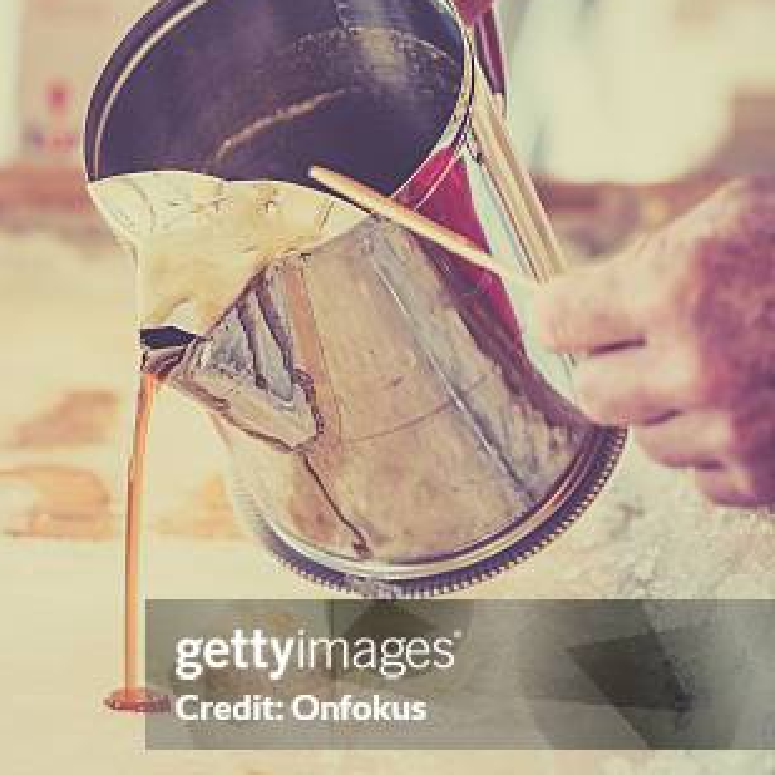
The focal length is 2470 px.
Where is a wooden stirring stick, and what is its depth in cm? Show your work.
Pixel: (417, 224)
Edges: (312, 169), (535, 284)
Size in pixels = √((535 − 312)² + (284 − 169)²) = 251 px
Actual size ≈ 7.4 cm
Depth = focal length × actual size ÷ size in pixels = 2470 × 7.4 ÷ 251 = 72.8 cm
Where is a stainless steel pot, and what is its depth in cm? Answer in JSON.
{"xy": [367, 312], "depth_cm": 75.8}
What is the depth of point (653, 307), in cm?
67.4
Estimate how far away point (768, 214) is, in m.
0.666
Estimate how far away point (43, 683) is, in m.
0.847
